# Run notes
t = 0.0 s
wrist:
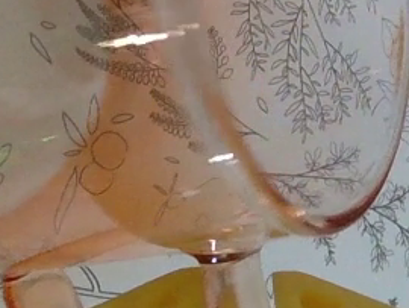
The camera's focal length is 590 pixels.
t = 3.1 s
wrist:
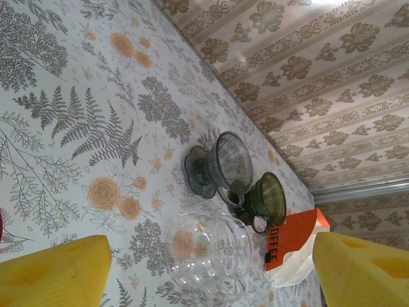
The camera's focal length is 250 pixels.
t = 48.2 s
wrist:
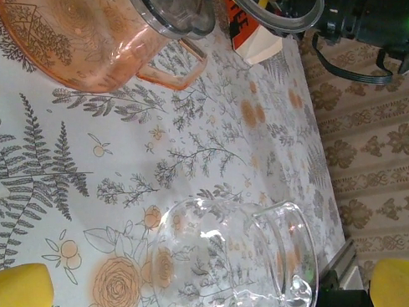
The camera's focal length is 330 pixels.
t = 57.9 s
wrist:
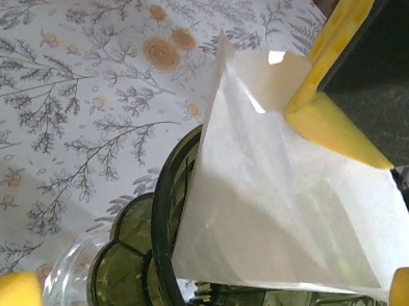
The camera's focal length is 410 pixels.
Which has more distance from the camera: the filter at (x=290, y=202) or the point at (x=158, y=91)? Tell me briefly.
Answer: Looks like the point at (x=158, y=91).
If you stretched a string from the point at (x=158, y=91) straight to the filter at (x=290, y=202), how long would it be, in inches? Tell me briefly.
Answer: approx 10.6 inches
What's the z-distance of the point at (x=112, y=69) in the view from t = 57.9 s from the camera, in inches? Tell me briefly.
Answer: Around 14.3 inches.
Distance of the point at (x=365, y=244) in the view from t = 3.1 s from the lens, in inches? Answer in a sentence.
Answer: I'd estimate 3.1 inches.
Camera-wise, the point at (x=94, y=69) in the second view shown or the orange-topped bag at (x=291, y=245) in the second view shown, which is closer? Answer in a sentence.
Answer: I'd say the point at (x=94, y=69) in the second view shown.
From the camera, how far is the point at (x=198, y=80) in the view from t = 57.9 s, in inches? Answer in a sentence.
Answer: That's 16.3 inches.
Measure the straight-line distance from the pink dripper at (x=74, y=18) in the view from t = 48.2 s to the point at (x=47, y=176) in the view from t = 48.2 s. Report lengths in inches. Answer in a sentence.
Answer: The distance is about 4.6 inches.
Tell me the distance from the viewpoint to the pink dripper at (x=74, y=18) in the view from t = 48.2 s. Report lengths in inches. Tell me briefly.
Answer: Depth: 9.1 inches.
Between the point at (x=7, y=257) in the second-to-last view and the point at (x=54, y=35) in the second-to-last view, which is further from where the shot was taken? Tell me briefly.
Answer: The point at (x=54, y=35) in the second-to-last view, I'd say.
